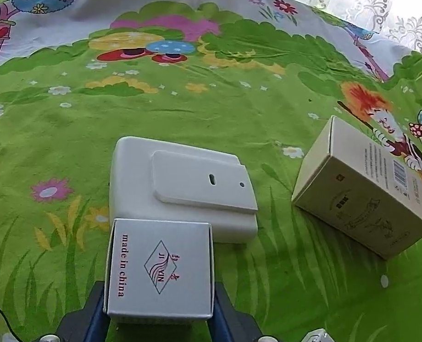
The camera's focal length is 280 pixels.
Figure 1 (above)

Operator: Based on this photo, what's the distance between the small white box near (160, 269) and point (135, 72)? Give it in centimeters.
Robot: 21.4 centimeters
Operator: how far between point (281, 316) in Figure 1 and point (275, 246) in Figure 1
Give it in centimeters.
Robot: 4.2 centimeters
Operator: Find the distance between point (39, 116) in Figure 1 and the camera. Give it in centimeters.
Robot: 19.3 centimeters
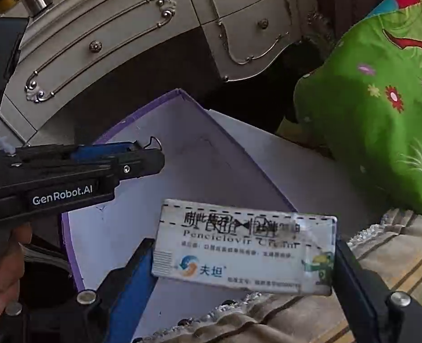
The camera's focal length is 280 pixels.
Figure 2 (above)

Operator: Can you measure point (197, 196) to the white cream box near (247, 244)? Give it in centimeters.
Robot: 32.0 centimeters
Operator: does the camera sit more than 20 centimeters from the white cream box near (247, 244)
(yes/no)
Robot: no
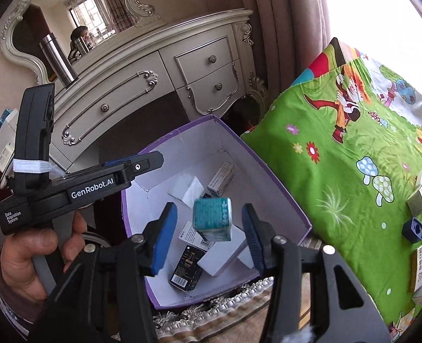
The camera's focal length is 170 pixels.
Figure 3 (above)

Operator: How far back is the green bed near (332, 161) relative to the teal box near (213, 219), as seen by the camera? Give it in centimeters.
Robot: 10.6 centimeters
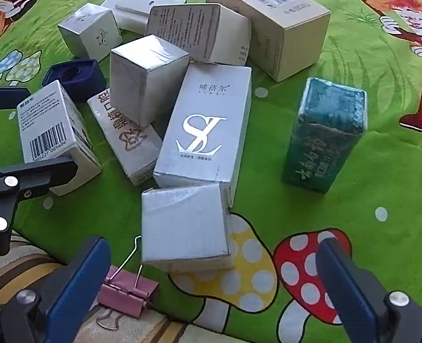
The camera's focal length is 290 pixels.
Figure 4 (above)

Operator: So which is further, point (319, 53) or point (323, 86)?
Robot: point (319, 53)
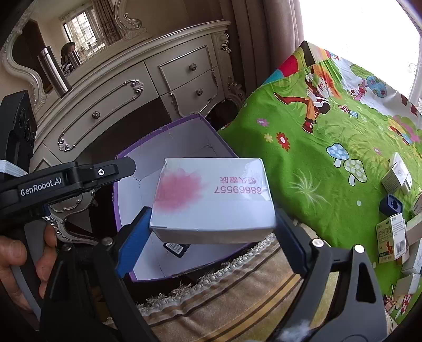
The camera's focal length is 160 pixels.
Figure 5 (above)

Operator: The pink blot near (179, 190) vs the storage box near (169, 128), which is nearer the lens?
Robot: the pink blot
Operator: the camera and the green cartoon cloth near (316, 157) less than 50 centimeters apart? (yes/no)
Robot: yes
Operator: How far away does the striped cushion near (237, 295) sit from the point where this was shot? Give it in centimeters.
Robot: 10.8 centimeters
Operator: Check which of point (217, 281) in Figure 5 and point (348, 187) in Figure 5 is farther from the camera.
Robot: point (348, 187) in Figure 5
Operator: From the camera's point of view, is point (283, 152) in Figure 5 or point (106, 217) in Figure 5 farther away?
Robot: point (106, 217) in Figure 5
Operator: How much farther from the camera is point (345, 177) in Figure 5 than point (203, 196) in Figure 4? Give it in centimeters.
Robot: 7.7 centimeters
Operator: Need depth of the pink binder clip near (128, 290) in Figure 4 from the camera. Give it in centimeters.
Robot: 13.8 centimeters
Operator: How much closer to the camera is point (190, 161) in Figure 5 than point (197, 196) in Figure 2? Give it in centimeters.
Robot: 29.0 centimeters
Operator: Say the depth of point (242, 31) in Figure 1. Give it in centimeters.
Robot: 36.4 centimeters
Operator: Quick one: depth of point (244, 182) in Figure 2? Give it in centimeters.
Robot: 40.6 centimeters
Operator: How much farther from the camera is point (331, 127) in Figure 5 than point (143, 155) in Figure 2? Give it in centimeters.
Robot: 8.8 centimeters
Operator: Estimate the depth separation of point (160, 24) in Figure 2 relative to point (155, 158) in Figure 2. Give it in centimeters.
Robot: 32.5 centimeters
